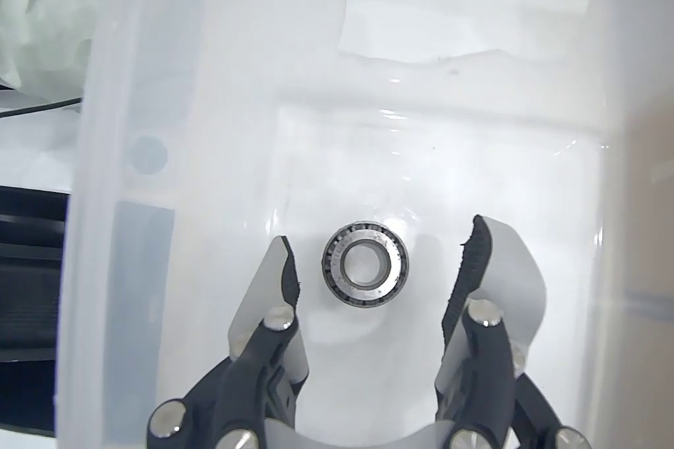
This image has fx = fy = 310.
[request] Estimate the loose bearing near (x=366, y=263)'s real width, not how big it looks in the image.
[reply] 3.9 centimeters, roughly.
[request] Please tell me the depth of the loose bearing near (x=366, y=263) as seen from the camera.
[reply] Somewhere near 14.8 centimeters.
